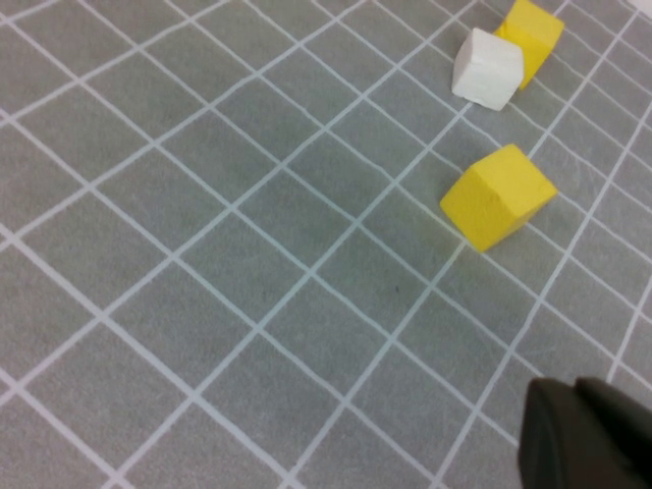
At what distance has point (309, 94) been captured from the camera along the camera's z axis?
13.63 inches

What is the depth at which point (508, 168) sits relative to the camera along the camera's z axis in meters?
0.313

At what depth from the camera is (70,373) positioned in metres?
0.233

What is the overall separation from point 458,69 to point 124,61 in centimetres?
19.6

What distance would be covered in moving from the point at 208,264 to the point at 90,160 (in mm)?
72

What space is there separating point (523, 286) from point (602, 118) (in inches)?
6.72

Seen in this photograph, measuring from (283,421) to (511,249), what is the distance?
6.40 inches

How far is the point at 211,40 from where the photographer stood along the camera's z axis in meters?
0.342

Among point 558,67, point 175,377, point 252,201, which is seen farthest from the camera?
point 558,67

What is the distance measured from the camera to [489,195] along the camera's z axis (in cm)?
30.6

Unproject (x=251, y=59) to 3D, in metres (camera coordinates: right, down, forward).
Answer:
(-0.040, -0.110, 0.345)

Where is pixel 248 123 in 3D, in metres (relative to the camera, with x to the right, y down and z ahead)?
(-0.039, -0.070, 0.321)

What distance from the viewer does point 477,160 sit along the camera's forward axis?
1.191 feet

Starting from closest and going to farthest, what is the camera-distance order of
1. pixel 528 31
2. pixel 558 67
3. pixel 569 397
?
pixel 569 397 < pixel 528 31 < pixel 558 67

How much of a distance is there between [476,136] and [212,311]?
0.663 ft

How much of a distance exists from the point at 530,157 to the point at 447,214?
8.5 centimetres

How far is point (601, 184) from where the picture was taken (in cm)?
38.8

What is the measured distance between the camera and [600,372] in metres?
0.313

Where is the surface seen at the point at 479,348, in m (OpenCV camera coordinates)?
(0.074, 0.044, 0.297)

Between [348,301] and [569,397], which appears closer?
[569,397]

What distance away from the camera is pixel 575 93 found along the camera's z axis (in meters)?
0.429

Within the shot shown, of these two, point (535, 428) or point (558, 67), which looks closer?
point (535, 428)

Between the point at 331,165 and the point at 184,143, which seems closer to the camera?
the point at 184,143
